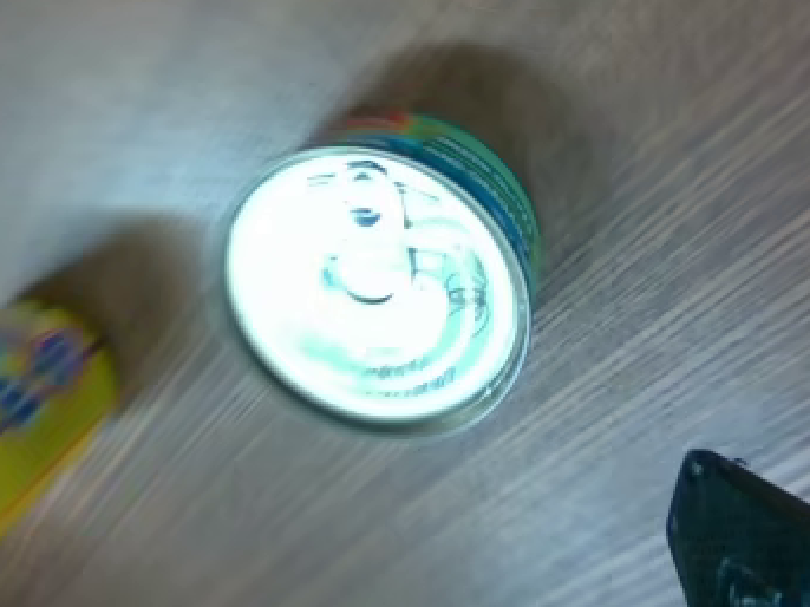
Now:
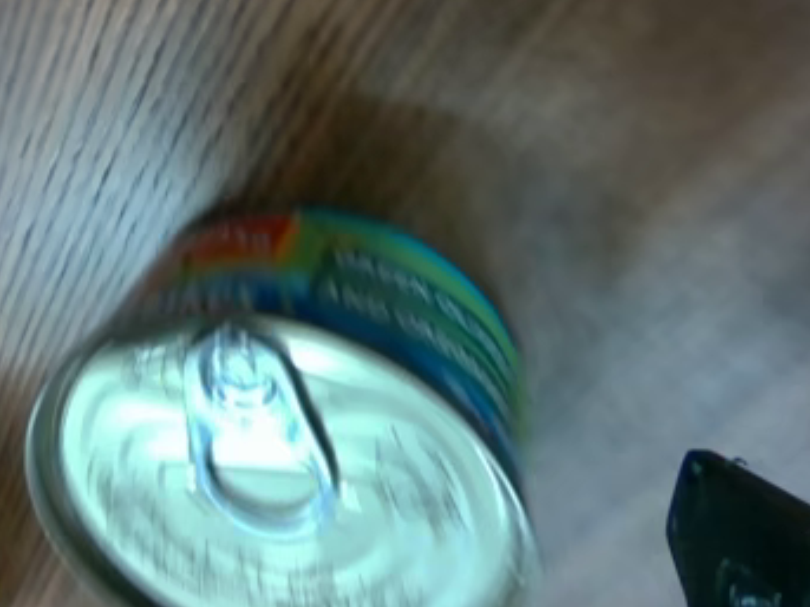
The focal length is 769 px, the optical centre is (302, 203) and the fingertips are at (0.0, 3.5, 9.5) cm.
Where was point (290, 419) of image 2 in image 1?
[394, 225]
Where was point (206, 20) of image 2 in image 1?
out of view
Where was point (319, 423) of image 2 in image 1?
[411, 233]
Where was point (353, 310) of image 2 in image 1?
[444, 161]
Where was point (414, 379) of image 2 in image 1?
[475, 204]
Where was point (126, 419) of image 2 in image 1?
[287, 218]
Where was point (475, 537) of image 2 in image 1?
[495, 328]
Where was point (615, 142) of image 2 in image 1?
[620, 94]
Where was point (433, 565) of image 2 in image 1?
[462, 347]
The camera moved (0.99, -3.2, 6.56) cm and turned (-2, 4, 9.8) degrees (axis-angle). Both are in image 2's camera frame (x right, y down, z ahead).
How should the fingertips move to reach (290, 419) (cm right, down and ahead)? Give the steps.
Match in image 1: (394, 225)
Lens distortion: small
Without the rotation = (394, 225) rotated by (2, -4, -9.8) degrees = (340, 187)
Parallax in y = 187 - 419 = -232 px
Pixels from centre = 187 - 203 = -16 px
Depth = (focal length * move down - pixels from centre * move ahead) / parallax = (769 * (-3.2) - (-16) * 6.56) / (-232) = (-2460.8 - (-104.96)) / (-232) = -2355.84 / (-232) = 10.2 cm
Right of the camera = (x - centre x) * depth / focal length = (290 - 302) * 10.2 / 769 = -0.2 cm
Down from the camera = (y - centre y) * depth / focal length = (419 - 203) * 10.2 / 769 = 2.9 cm
From the fingertips = (right, down, depth) - fingertips = (-0.2, 2.9, 10.2) - (0.0, 3.5, 9.5) = (-0.2, -0.6, 0.7) cm
Would closing now pinch that exact spot? maybe
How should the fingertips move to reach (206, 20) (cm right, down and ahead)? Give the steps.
Match in image 1: out of view, so can't triangulate
Estimated depth ≈ 11.5 cm
Right of the camera = (x - centre x) * depth / focal length = (206 - 302) * 11.5 / 769 = -1.4 cm
Down from the camera = (y - centre y) * depth / focal length = (20 - 203) * 11.5 / 769 = -2.7 cm
From the fingertips = (right, down, depth) - fingertips = (-1.4, -2.7, 11.5) - (0.0, 3.5, 9.5) = (-1.4, -6.2, 2.0) cm
Would closing now pinch that exact spot? no
